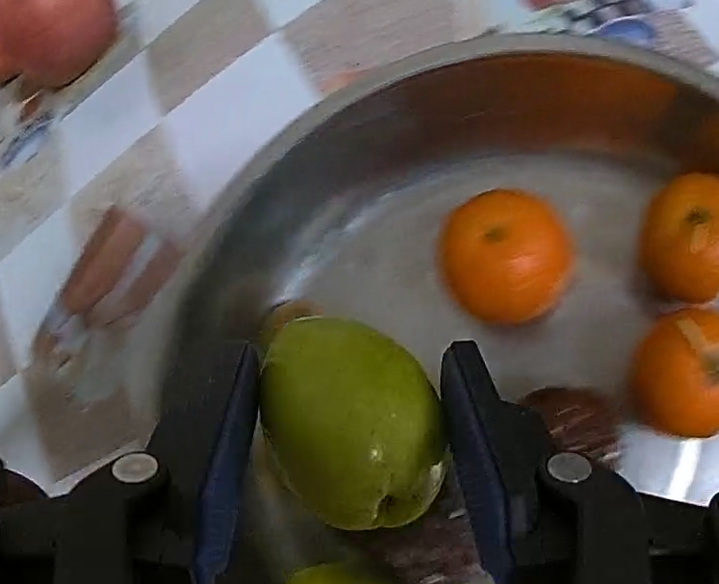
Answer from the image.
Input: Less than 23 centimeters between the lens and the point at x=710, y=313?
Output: Yes.
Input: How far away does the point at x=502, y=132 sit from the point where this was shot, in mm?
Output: 188 millimeters.
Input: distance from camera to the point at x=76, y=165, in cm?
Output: 27.4 centimeters.
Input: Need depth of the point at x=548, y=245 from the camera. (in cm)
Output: 15.4 centimeters.
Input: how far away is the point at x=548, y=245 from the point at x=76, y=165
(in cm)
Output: 23.5 centimeters.
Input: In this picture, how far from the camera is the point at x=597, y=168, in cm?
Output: 17.8 centimeters.
